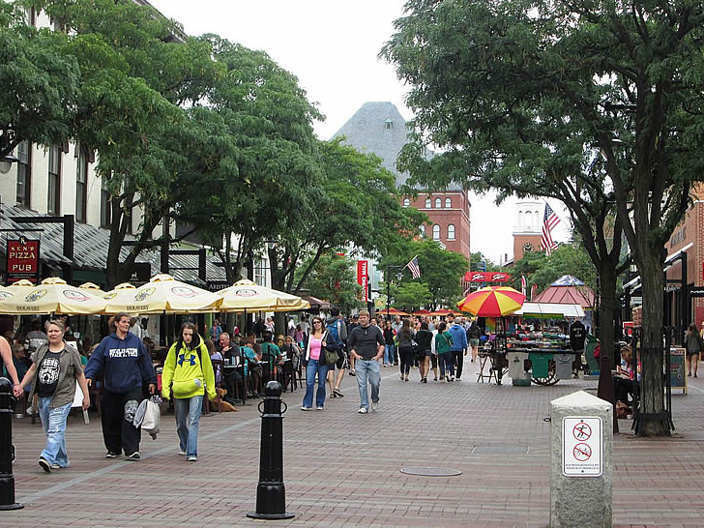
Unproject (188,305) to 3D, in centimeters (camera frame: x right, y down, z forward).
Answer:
(-308, 77, 1896)

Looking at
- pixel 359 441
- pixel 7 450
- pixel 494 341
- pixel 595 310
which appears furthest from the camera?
pixel 595 310

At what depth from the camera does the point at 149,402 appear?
37.7 feet

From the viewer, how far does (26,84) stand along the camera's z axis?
51.6 ft

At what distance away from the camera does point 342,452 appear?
12.8 m

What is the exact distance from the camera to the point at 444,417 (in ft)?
58.4

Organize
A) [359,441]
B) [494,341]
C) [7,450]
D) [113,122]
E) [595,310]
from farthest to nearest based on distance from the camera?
[595,310] > [494,341] > [113,122] > [359,441] > [7,450]

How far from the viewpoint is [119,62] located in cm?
2014

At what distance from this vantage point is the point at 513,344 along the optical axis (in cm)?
2937

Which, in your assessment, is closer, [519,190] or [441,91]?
[441,91]

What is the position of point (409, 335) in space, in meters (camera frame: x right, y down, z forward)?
(1.70, 2.10, 29.83)

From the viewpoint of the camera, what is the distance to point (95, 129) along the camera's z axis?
18.0 m

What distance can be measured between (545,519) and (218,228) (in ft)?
69.0

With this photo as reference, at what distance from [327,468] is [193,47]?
1586cm

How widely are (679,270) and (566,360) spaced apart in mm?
28217

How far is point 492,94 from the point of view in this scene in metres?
16.2

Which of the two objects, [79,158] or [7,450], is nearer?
[7,450]

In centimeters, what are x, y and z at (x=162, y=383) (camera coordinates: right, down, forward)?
(-221, 140, 1180)

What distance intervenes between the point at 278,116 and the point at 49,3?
795cm

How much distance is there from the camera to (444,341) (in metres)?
28.4

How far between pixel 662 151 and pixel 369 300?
44.0 meters

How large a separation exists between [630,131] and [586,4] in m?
8.82

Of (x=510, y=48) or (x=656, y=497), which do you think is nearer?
(x=656, y=497)
